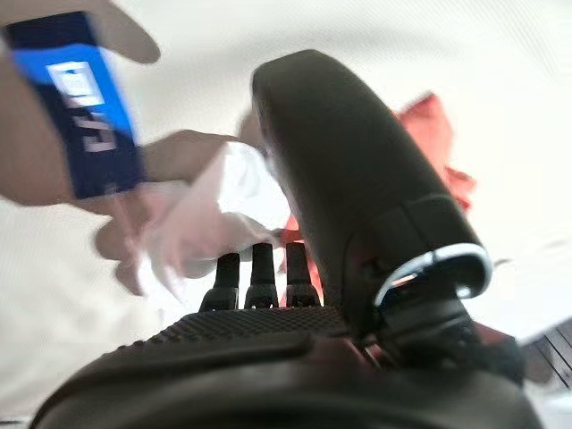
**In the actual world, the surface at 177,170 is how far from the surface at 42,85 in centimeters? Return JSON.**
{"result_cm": 9.0}

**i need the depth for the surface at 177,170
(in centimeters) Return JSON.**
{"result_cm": 20.0}

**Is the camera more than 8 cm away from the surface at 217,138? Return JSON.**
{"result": true}

